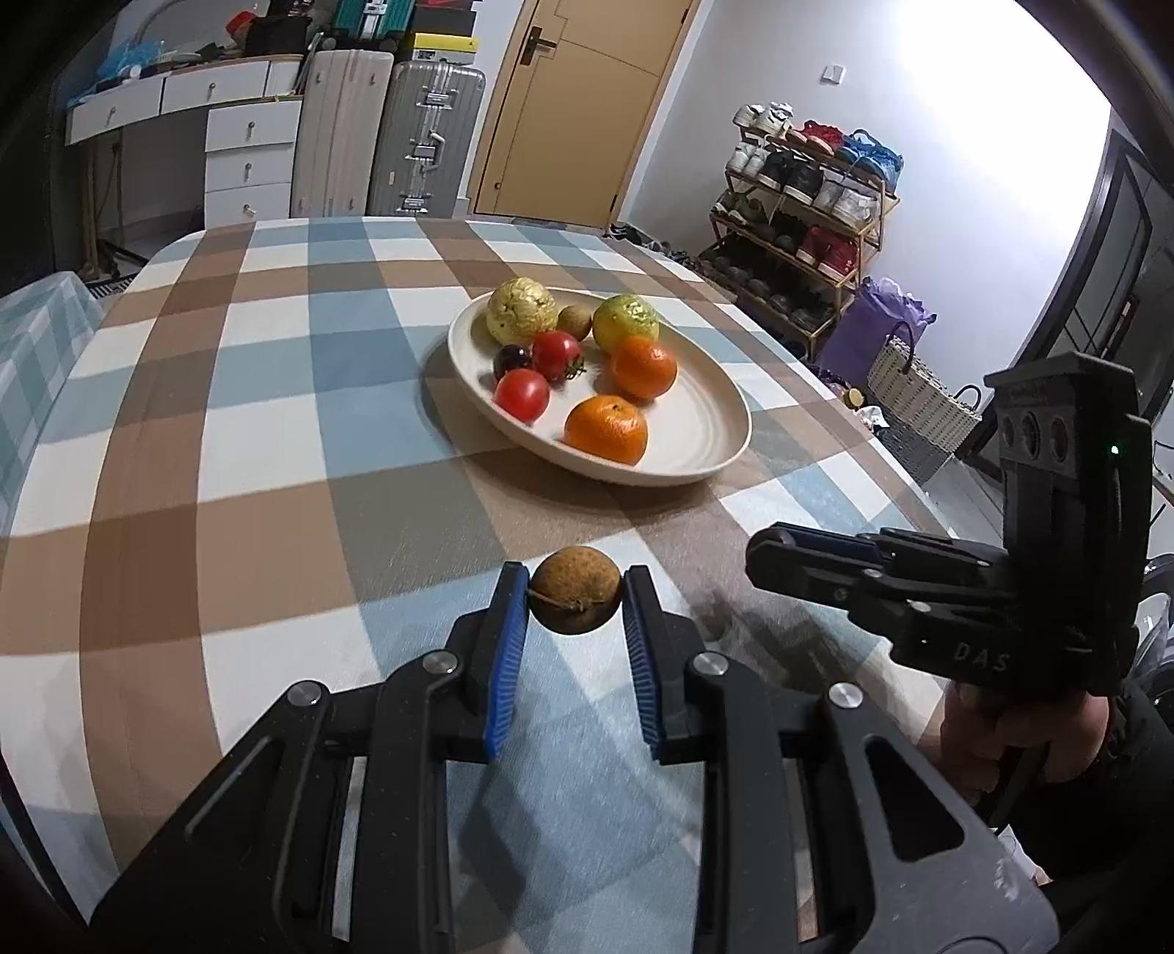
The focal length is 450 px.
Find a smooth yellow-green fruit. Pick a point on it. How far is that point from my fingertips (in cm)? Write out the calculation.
Where the fingertips would meet: pixel (574, 577), depth: about 13.1 cm
Smooth yellow-green fruit: pixel (621, 316), depth: about 34.3 cm
Ahead = object depth - fingertip depth = 34.3 - 13.1 = 21.2 cm
Right of the fingertips: about 3.7 cm
Down from the fingertips: about -14.8 cm
Total distance = sqrt(ahead^2 + right^2 + down^2) = sqrt(21.2^2 + 3.7^2 + (-14.8)^2) = 26.1 cm
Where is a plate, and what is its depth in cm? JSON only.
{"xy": [698, 425], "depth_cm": 34.5}
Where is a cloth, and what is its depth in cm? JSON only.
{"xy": [266, 488], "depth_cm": 19.2}
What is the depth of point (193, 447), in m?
0.19
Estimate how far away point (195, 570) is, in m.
0.15
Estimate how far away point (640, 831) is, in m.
0.13
